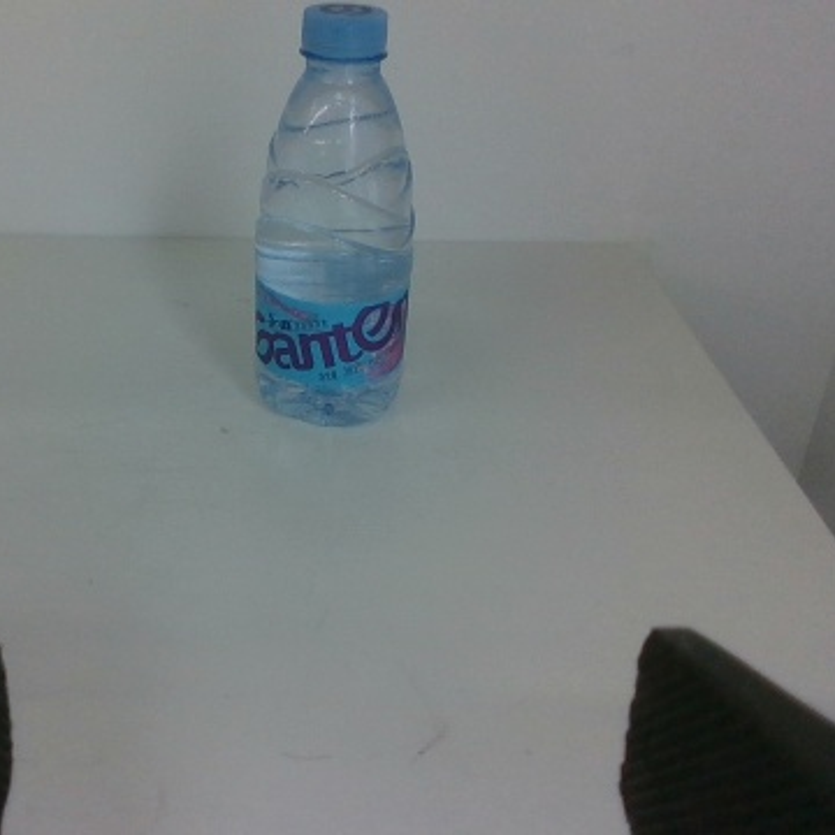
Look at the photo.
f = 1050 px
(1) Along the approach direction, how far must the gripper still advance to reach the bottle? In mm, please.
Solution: About 311 millimeters.
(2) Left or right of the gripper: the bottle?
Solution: right
